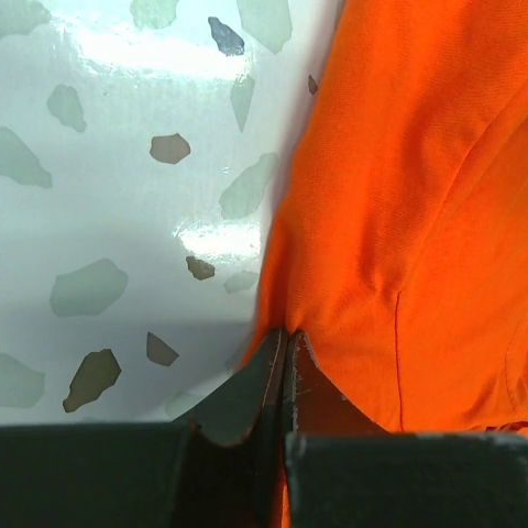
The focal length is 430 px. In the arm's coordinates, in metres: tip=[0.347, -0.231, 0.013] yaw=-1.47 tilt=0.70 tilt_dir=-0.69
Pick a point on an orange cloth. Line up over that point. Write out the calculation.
Orange cloth: pixel (457, 186)
Spot straight below the gripper: (280, 331)
Offset right in the image ≈ 0.066 m
Offset up in the image ≈ 0.049 m
Image right, in the arm's axes = (cos(yaw), sin(yaw)) = (cos(-1.47), sin(-1.47)) = (0.101, -0.995)
Image up, in the arm's axes = (-sin(yaw), cos(yaw)) = (0.995, 0.101)
Move = offset right × image right + offset up × image up = 0.066 × (0.101, -0.995) + 0.049 × (0.995, 0.101) = (0.055, -0.061) m
Goal = tip + move = (0.347, -0.231) + (0.055, -0.061) = (0.402, -0.292) m
Length of the move = √(0.055² + (-0.061)²) = 0.082 m
Already lined up (within 0.02 m)? 0.082 ≥ 0.02, so no
